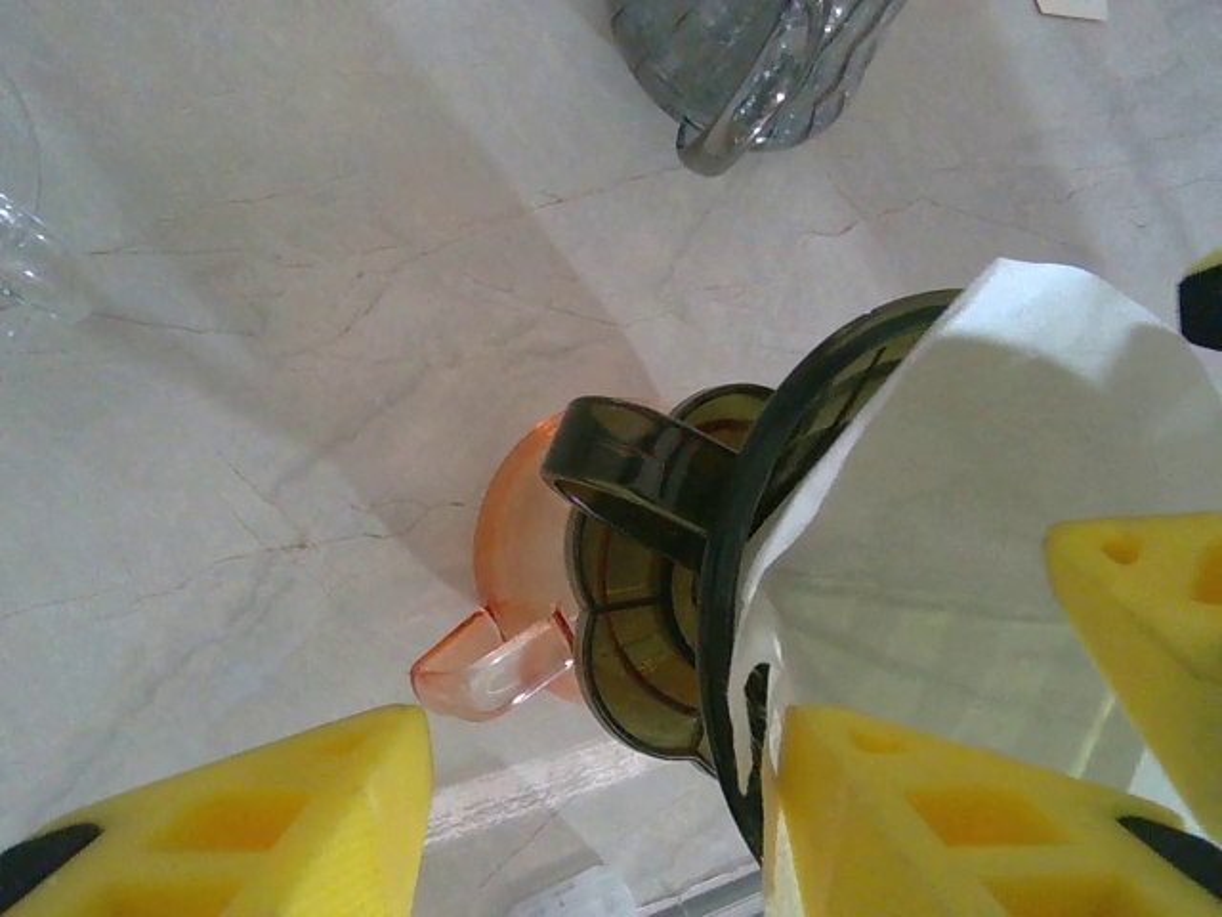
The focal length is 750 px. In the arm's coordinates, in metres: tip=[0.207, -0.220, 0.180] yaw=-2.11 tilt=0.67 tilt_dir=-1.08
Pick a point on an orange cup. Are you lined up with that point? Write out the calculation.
Orange cup: pixel (501, 553)
Going straight down, the gripper lands at: (414, 622)
Error right in the image ≈ 0.027 m
Error up in the image ≈ 0.022 m
Image right, in the arm's axes = (cos(yaw), sin(yaw)) = (cos(-2.11), sin(-2.11)) = (-0.513, -0.858)
Image up, in the arm's axes = (-sin(yaw), cos(yaw)) = (0.858, -0.513)
Move = error right × image right + error up × image up = 0.027 × (-0.513, -0.858) + 0.022 × (0.858, -0.513) = (0.005, -0.034) m
Goal = tip + move = (0.207, -0.220) + (0.005, -0.034) = (0.212, -0.254) m
Distance to move = √(0.005² + (-0.034)²) = 0.034 m
Lined up (within 0.02 m)? 0.034 ≥ 0.02, so no
